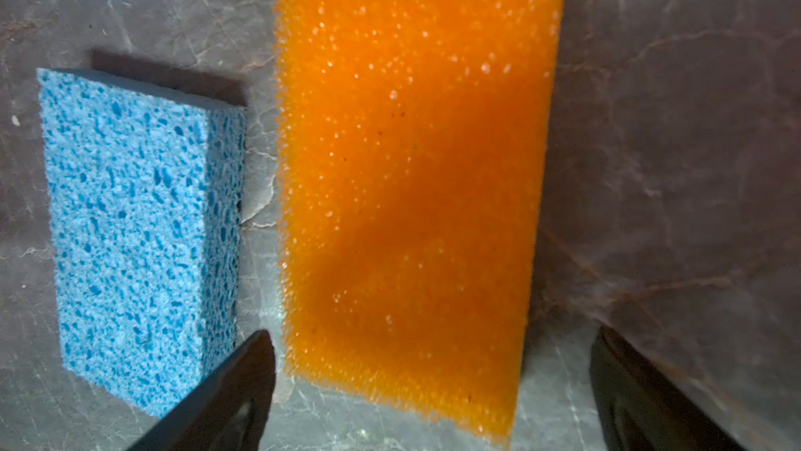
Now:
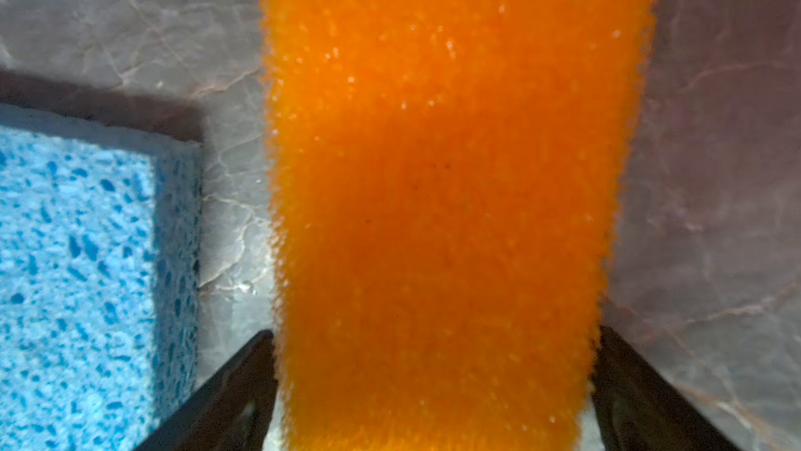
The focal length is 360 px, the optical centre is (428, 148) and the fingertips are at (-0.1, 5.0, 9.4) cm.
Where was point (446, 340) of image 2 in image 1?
[405, 265]
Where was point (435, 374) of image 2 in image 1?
[398, 295]
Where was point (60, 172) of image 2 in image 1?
[151, 121]
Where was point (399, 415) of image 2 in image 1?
[370, 329]
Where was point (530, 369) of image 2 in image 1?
[473, 298]
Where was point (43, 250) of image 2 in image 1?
[138, 179]
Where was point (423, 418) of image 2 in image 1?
[388, 334]
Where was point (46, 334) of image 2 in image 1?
[137, 243]
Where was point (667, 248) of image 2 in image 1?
[626, 212]
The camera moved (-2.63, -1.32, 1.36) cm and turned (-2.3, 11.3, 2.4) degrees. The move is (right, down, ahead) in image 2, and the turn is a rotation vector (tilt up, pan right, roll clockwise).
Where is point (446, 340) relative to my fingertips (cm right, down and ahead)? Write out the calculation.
Match in image 1: (405, 265)
Lens distortion: small
Without the rotation = (405, 265) rotated by (2.3, -11.3, -2.4) degrees = (337, 255)
Disparity in x = 337 − 446 = -109 px
Pixels from centre = 337 − 428 = -91 px
Depth = (focal length × move right − pixels from centre × move ahead) ÷ disparity = (360 × (-2.63) − (-91) × 1.36) ÷ (-109) = (-946.8 − (-123.76)) ÷ (-109) = -823.04 ÷ (-109) = 7.6 cm
Right of the camera ≈ 0.4 cm
Down from the camera ≈ 3.8 cm
Offset = (right, down, depth) − fingertips = (0.4, 3.8, 7.6) − (-0.1, 5.0, 9.4) = (0.5, -1.2, -1.8) cm
Between the fingers? no
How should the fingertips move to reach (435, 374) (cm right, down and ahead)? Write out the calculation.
Match in image 1: (398, 295)
Lens distortion: small
Without the rotation = (398, 295) rotated by (2.3, -11.3, -2.4) degrees = (332, 286)
Disparity in x = 332 − 435 = -103 px
Pixels from centre = 332 − 428 = -96 px
Depth = (focal length × move right − pixels from centre × move ahead) ÷ disparity = (360 × (-2.63) − (-96) × 1.36) ÷ (-103) = (-946.8 − (-130.56)) ÷ (-103) = -816.24 ÷ (-103) = 7.9 cm
Right of the camera ≈ 0.2 cm
Down from the camera ≈ 4.7 cm
Offset = (right, down, depth) − fingertips = (0.2, 4.7, 7.9) − (-0.1, 5.0, 9.4) = (0.3, -0.3, -1.5) cm
Between the fingers? maybe
